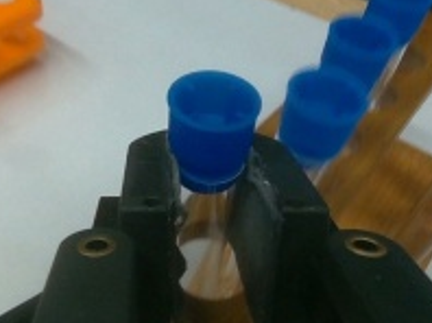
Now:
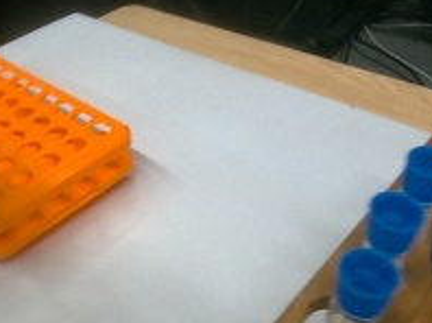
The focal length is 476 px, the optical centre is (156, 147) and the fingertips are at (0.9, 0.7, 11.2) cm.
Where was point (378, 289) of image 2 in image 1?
[342, 111]
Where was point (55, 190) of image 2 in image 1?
out of view
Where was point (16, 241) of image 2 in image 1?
out of view
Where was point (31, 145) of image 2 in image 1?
out of view
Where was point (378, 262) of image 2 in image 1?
[340, 85]
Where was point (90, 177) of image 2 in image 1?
out of view
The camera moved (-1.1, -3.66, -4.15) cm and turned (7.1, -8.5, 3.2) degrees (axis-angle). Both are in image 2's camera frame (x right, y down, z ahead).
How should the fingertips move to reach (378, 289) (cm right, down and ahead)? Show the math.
In image 1: (342, 111)
Lens distortion: small
With the camera's turn undone = (342, 111) rotated by (-7.1, 8.5, -3.2) degrees = (427, 157)
Disparity in y = 157 - 289 = -132 px
Pixels from centre = 157 - 147 = 10 px
Depth = (focal length * move down - pixels from centre * move ahead) / disparity = (476 * (-3.66) - 10 * (-4.15)) / (-132) = (-1742.16 - (-41.5)) / (-132) = -1700.66 / (-132) = 12.9 cm
Right of the camera = (x - centre x) * depth / focal length = (378 - 156) * 12.9 / 476 = 6.0 cm
Down from the camera = (y - centre y) * depth / focal length = (289 - 147) * 12.9 / 476 = 3.8 cm
Offset = (right, down, depth) - fingertips = (6.0, 3.8, 12.9) - (0.9, 0.7, 11.2) = (5.1, 3.1, 1.7) cm
Between the fingers? no
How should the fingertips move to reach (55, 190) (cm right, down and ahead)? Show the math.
In image 1: out of view, so can't triangulate
Depth by eye ≈ 30.1 cm
Right of the camera = (x - centre x) * depth / focal length = (55 - 156) * 30.1 / 476 = -6.4 cm
Down from the camera = (y - centre y) * depth / focal length = (190 - 147) * 30.1 / 476 = 2.7 cm
Offset = (right, down, depth) - fingertips = (-6.4, 2.7, 30.1) - (0.9, 0.7, 11.2) = (-7.3, 2.0, 18.9) cm
Between the fingers? no
